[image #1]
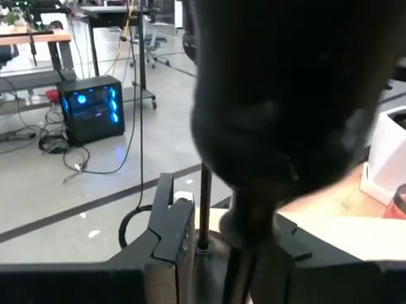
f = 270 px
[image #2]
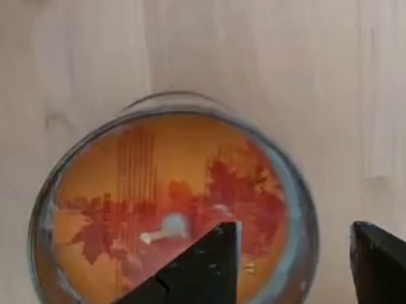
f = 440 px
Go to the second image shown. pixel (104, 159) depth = 0.13 m
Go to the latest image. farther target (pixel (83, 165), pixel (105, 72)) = pixel (105, 72)
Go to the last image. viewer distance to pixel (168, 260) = 0.13 m
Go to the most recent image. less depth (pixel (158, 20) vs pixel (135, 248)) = pixel (135, 248)
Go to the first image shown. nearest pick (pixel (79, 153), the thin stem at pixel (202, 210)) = the thin stem at pixel (202, 210)
